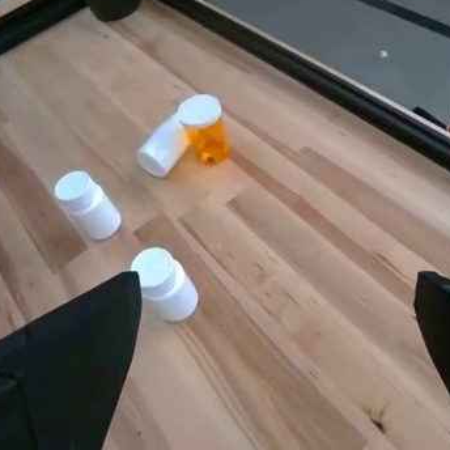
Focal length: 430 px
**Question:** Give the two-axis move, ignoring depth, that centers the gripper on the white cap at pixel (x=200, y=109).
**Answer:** Left: 5.6 cm, up: 0.4 cm.

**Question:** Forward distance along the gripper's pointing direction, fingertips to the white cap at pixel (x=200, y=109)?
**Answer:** 35.1 cm.

